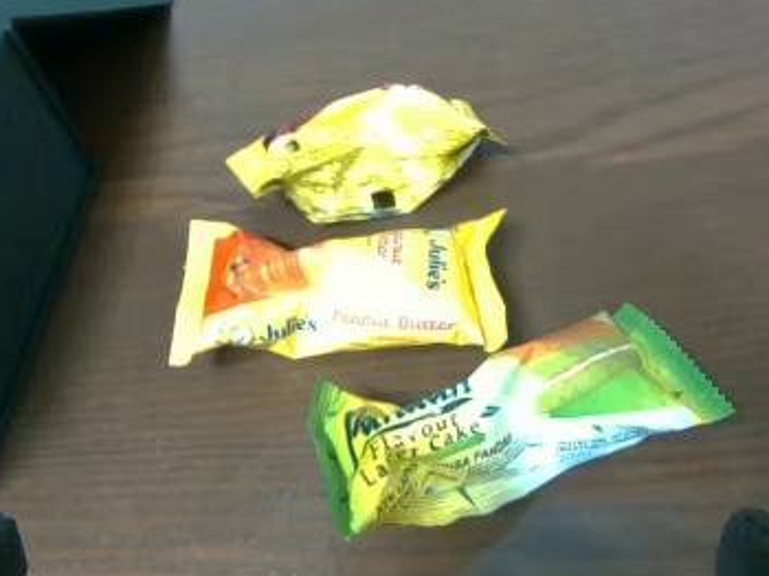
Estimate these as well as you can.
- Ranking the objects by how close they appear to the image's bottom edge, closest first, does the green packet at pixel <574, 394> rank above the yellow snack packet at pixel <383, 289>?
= yes
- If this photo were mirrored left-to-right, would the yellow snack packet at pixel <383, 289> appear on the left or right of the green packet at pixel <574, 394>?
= right
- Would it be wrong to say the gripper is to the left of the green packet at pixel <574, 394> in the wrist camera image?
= no
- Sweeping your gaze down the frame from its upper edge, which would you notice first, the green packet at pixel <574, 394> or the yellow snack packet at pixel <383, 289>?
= the yellow snack packet
